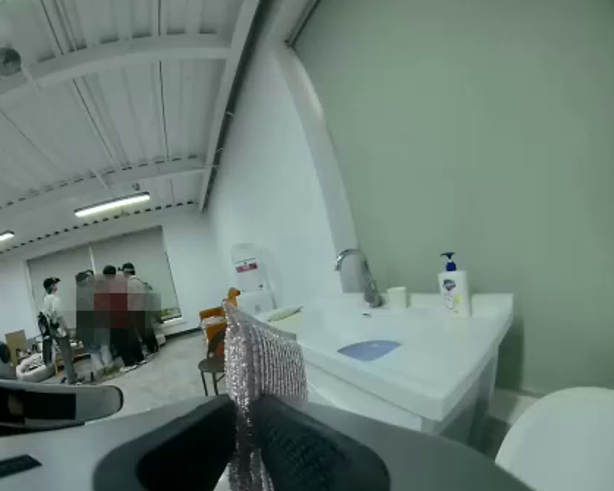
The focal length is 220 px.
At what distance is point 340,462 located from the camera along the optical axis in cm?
4.9

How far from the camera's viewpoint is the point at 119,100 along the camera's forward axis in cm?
142.7

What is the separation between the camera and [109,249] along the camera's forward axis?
10.106 ft

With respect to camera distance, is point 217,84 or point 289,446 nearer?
point 289,446

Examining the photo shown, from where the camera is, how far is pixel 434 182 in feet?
2.877

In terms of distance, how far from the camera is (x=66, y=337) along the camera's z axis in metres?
1.688

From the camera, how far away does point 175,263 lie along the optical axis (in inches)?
140.84

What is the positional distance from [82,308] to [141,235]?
1831 mm

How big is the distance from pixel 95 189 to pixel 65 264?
80.02 inches

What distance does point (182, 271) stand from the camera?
11.863 ft

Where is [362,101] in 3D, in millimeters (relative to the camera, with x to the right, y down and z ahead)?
(305, -727, 1088)

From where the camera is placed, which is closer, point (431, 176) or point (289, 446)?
point (289, 446)

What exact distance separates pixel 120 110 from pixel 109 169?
1040mm

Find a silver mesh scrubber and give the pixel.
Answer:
(268,364)

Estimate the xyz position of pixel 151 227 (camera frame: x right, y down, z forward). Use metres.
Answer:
(-2.850, -0.431, 3.520)

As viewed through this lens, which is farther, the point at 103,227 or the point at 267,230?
the point at 103,227

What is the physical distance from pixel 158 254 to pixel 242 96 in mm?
3143

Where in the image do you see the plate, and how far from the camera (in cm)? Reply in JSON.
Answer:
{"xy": [371, 351], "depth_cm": 77.5}

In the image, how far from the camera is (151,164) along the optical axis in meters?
2.519
